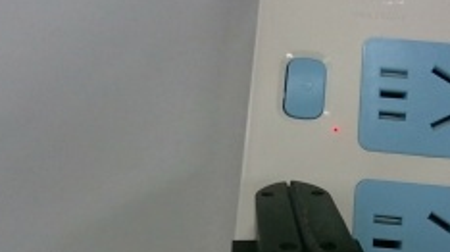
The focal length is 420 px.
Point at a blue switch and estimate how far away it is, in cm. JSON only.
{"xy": [306, 85], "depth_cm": 12.3}
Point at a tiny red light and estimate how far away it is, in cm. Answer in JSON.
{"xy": [335, 129], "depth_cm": 12.0}
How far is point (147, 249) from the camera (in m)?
0.143
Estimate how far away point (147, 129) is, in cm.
15.1
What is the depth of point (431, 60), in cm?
12.3
